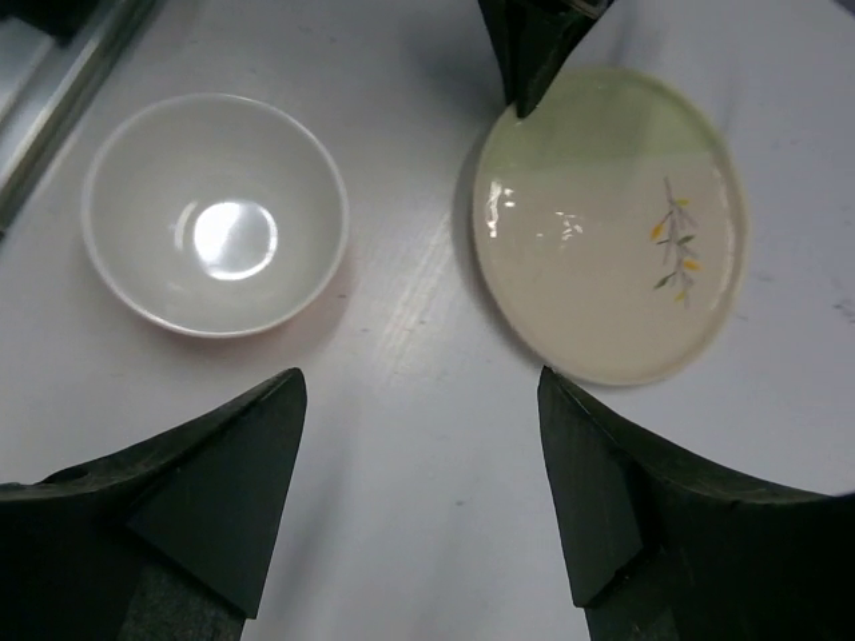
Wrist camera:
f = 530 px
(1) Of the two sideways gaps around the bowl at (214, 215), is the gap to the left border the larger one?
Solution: no
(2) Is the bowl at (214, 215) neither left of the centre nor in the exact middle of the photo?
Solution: no
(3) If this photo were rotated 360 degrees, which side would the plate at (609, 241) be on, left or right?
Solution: right
